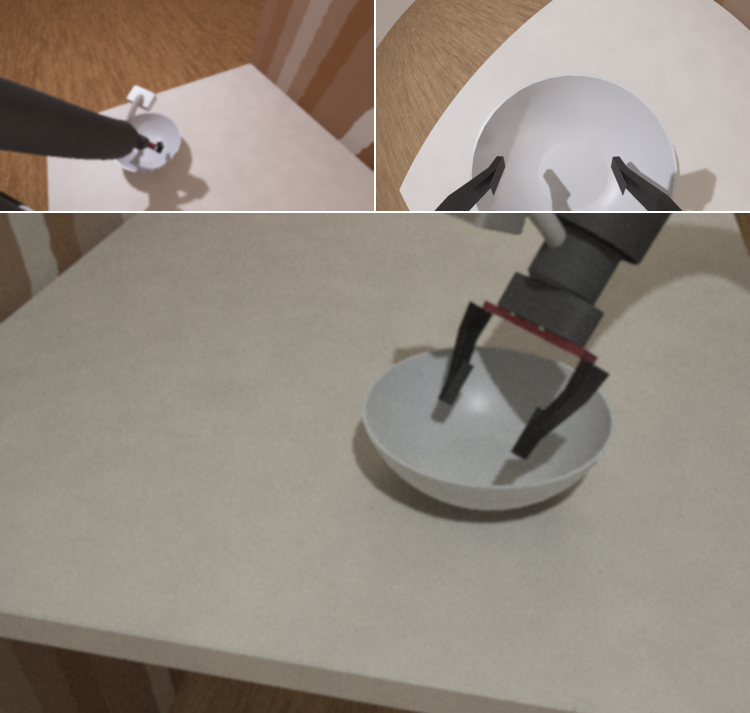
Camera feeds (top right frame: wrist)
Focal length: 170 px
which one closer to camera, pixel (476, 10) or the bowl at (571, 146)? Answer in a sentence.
Pixel (476, 10) and the bowl at (571, 146) differ in depth, and the closer of them is the bowl at (571, 146).
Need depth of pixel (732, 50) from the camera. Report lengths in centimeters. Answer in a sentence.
Relative to the camera, pixel (732, 50) sits at a depth of 20.2 cm.
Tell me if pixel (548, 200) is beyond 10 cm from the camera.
yes
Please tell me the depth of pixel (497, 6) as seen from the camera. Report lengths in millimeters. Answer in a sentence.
Seen from the camera, pixel (497, 6) lies at a depth of 1491 mm.
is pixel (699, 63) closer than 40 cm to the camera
yes
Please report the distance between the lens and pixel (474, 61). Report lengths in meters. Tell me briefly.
Pixel (474, 61) is at a depth of 1.267 m.
